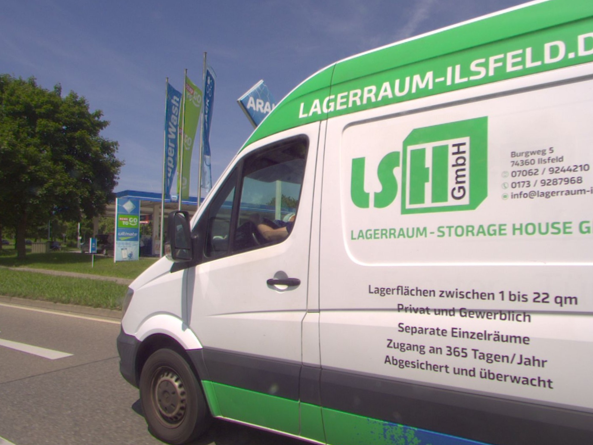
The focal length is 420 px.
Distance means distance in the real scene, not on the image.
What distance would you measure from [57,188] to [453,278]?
92.0 feet

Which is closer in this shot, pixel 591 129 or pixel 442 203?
pixel 591 129

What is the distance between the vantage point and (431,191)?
2077 mm

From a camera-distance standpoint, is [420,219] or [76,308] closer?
[420,219]

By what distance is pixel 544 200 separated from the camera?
1768 mm

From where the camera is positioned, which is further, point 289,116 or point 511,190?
point 289,116

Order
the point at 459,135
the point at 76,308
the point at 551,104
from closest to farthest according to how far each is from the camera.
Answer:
1. the point at 551,104
2. the point at 459,135
3. the point at 76,308

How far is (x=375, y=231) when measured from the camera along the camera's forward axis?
7.30 feet

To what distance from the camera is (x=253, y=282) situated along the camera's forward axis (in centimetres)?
269

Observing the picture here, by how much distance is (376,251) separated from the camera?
7.25 feet

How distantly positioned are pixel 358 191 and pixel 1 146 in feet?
91.1

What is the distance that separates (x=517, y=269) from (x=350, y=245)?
2.84 ft

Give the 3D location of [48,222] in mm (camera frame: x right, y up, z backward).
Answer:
(-39457, -65, -72051)

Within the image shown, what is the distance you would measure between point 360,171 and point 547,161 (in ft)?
3.07

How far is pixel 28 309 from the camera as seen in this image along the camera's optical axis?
9.70 meters

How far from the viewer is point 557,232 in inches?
74.3

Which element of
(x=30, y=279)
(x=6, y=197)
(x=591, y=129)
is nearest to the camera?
(x=591, y=129)

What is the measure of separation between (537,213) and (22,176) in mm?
28784

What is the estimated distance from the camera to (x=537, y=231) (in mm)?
1757

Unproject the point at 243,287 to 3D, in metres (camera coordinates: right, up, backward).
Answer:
(-0.33, -0.40, -2.74)

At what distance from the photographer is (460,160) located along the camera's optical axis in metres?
2.04

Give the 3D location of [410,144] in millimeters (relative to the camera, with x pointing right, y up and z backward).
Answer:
(604, 395, -2197)

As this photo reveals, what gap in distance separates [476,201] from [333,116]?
3.24 feet
